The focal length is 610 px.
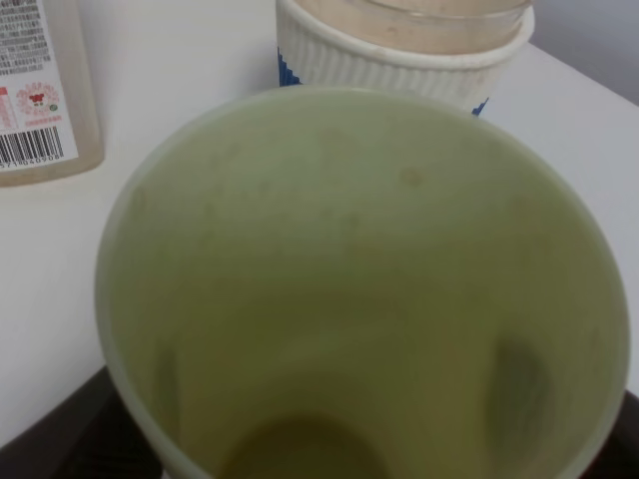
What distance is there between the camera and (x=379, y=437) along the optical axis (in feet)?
0.552

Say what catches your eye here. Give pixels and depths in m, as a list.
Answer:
- little brown beverage (300, 450): 0.171 m
- yellow-green cup (359, 290): 0.147 m

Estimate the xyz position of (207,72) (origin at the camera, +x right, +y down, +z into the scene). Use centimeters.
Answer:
(-5.7, -8.4, 30.4)

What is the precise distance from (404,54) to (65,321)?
0.136 metres

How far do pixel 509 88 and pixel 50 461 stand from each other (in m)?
0.303

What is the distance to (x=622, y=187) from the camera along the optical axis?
28.2 cm

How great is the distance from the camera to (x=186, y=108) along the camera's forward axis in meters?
0.283

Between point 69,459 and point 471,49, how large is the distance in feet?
0.488

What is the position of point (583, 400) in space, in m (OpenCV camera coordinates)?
(0.039, 0.024, 0.091)

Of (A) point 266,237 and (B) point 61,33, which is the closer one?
(A) point 266,237

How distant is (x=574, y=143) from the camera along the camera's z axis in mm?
300

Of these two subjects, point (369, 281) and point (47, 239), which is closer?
point (369, 281)

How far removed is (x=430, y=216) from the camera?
127 mm

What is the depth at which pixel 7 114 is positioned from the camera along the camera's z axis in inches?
8.27

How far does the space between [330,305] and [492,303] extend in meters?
0.044

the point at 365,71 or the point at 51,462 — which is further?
the point at 365,71

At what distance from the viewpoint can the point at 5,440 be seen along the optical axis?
0.171 meters

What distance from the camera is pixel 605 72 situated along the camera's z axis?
37.3cm
